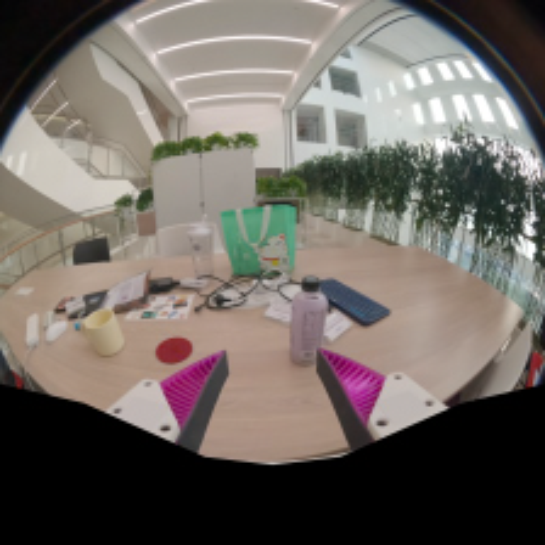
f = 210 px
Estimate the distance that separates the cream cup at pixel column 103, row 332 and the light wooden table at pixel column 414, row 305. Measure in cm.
85.9
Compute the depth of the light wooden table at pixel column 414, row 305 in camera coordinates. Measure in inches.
22.2
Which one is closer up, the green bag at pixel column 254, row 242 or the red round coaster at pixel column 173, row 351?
red round coaster
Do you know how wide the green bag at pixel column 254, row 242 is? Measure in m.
0.255
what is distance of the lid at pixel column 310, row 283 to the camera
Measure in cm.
35.5
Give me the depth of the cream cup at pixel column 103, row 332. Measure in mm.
339
